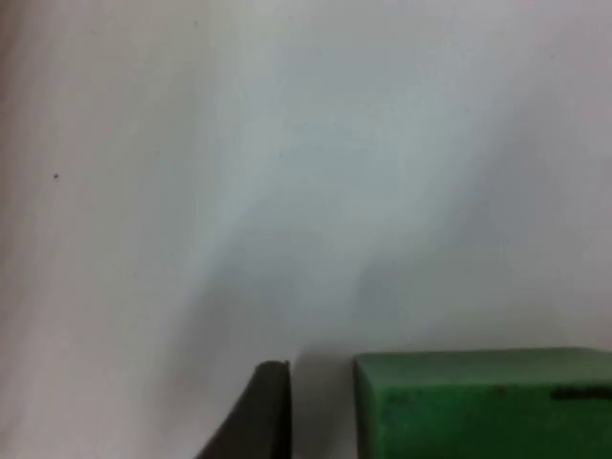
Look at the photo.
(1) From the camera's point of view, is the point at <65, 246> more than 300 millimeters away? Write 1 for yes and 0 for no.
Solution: 0
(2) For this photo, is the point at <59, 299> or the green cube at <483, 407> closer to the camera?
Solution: the green cube at <483, 407>
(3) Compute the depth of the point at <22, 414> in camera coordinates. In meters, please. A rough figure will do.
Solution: approx. 0.13 meters
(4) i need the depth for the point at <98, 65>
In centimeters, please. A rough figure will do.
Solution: approx. 14 centimeters
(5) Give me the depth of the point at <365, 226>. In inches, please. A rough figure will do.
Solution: approx. 5 inches
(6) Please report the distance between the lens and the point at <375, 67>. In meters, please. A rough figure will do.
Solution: approx. 0.14 meters
